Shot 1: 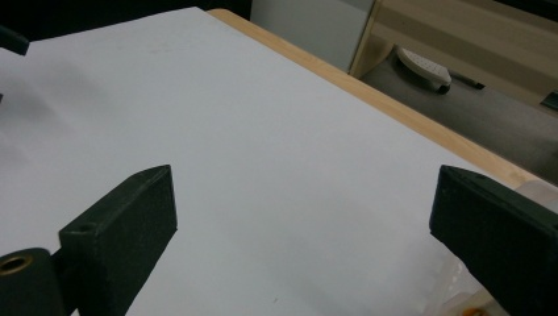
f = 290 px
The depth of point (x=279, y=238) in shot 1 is 28.4 cm.
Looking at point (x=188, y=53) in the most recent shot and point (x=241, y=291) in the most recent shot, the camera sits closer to point (x=241, y=291) in the most recent shot.
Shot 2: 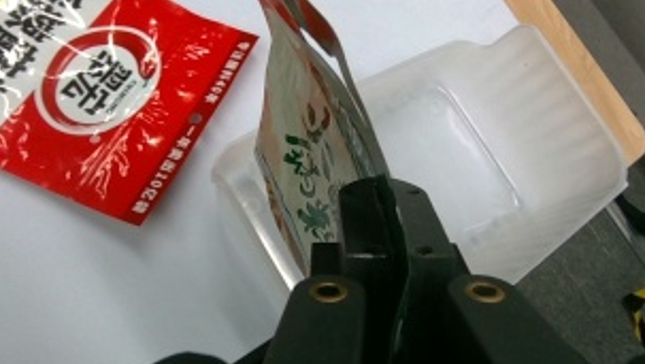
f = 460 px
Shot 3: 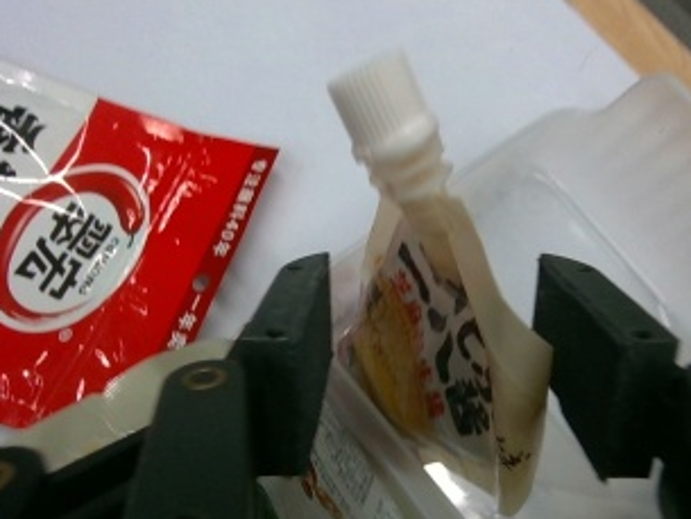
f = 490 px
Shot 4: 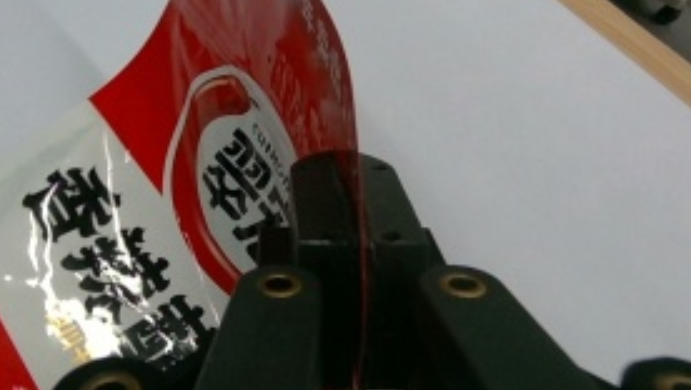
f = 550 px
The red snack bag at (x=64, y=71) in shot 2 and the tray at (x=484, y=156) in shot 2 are 30.3 cm apart.
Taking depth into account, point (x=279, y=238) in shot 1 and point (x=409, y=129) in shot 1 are 28.4 cm apart.
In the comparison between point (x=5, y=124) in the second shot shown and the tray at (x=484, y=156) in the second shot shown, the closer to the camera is point (x=5, y=124) in the second shot shown.
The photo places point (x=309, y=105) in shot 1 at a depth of 44.1 cm.
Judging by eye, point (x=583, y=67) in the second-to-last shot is 32.2 cm from the camera.
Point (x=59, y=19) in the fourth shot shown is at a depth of 23.2 cm.
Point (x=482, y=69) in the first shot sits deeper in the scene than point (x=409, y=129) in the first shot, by 76.2 cm.
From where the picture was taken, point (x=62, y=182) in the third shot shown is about 24.9 cm away.
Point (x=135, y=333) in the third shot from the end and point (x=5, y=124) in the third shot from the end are 14.1 cm apart.
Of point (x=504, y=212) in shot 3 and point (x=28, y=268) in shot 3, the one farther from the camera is point (x=504, y=212) in shot 3.
